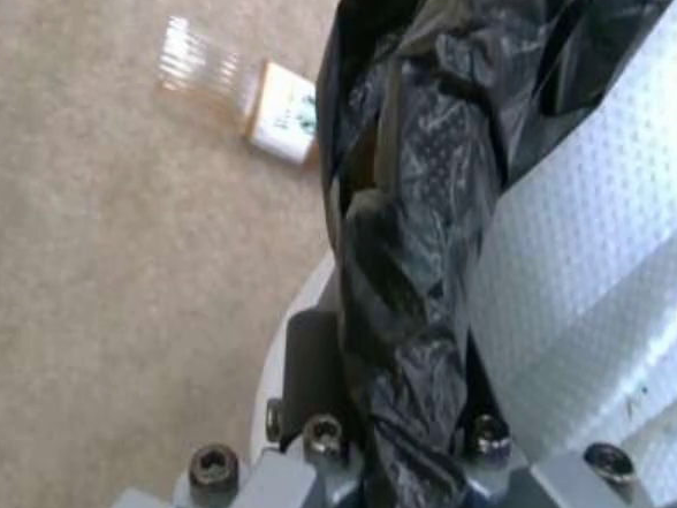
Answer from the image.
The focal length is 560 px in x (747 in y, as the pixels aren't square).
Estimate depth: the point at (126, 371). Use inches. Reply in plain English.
Looking through the camera, the point at (126, 371) is about 14.4 inches away.
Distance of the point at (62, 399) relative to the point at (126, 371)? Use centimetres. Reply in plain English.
The distance separating the point at (126, 371) and the point at (62, 399) is roughly 4.1 centimetres.
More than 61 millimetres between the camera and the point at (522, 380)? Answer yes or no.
yes
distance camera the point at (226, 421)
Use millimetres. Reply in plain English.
Along the camera's viewing axis, the point at (226, 421) is 382 millimetres out.
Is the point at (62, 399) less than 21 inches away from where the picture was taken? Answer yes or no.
yes
